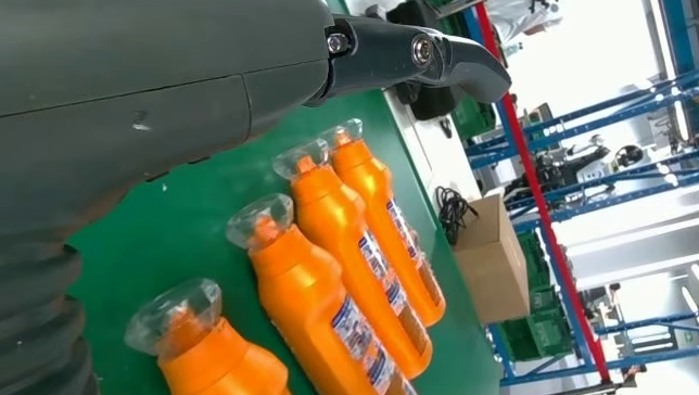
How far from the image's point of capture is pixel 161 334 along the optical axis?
1.013 feet

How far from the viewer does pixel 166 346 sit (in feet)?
1.011

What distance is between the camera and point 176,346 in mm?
308

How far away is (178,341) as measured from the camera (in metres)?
0.308

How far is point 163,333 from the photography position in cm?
30.8
